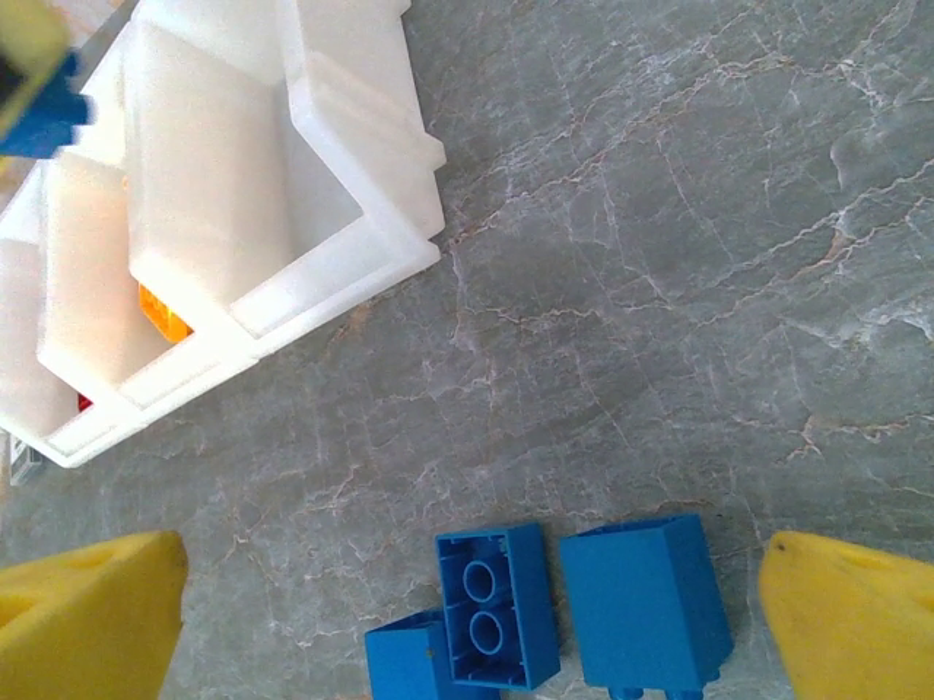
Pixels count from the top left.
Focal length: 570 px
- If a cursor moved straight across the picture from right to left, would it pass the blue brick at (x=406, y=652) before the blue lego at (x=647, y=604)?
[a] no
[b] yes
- [a] no
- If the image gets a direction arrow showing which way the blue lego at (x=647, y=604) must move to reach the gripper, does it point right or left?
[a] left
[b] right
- [a] left
